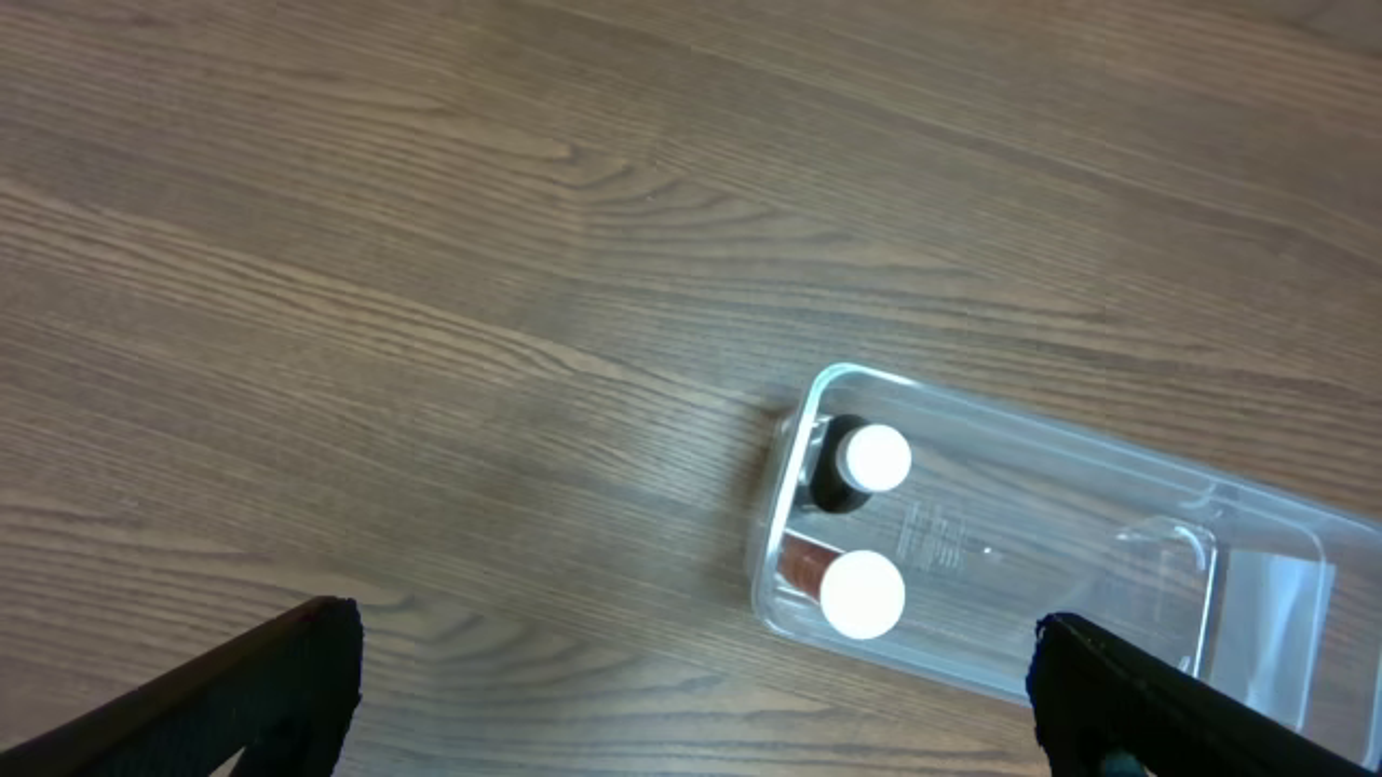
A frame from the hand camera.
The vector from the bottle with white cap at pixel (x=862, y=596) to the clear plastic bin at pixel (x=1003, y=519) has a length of 201mm.
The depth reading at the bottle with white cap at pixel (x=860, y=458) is 314mm.
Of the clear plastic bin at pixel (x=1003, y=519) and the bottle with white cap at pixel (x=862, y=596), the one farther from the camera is the clear plastic bin.
